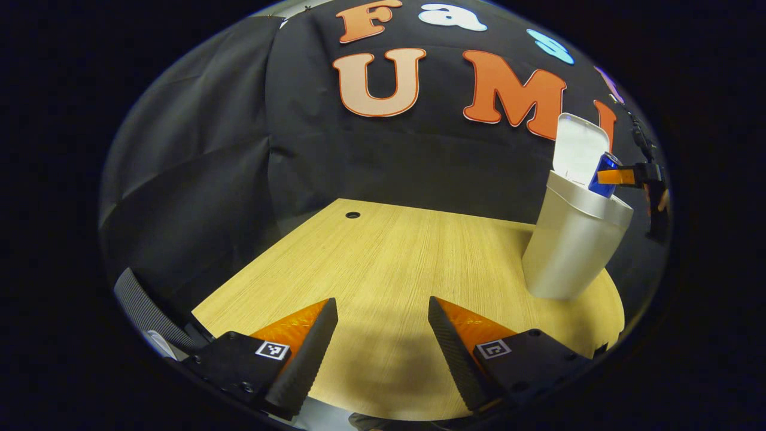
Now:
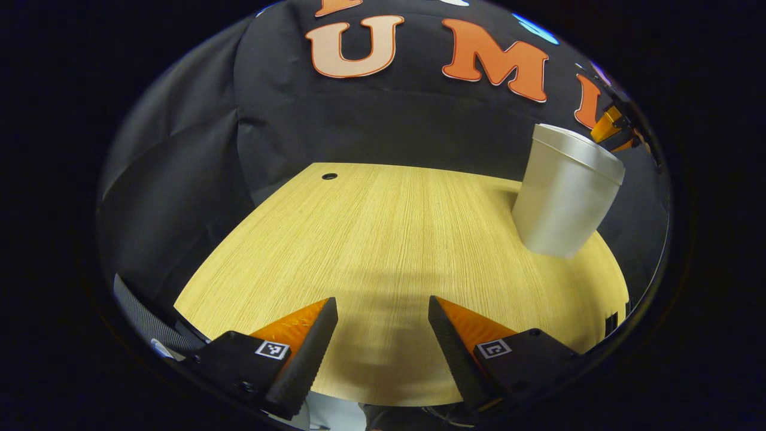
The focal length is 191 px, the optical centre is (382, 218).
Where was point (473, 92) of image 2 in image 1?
[492, 135]
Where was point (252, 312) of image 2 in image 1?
hidden
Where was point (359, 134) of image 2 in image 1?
[383, 175]
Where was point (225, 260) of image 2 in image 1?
[249, 283]
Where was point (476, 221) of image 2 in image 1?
[485, 267]
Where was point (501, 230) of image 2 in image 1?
[508, 275]
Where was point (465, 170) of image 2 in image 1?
[482, 213]
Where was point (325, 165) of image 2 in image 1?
[349, 202]
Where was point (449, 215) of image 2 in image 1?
[461, 260]
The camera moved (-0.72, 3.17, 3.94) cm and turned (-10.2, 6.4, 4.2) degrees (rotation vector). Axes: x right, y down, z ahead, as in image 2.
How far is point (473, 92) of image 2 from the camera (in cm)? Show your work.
Same point in image 1: (492, 135)
Lens distortion: too large to triangulate
Depth ≈ 40.0 cm
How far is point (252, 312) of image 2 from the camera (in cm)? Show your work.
Same point in image 1: hidden, so can't triangulate
Depth ≈ 19.0 cm
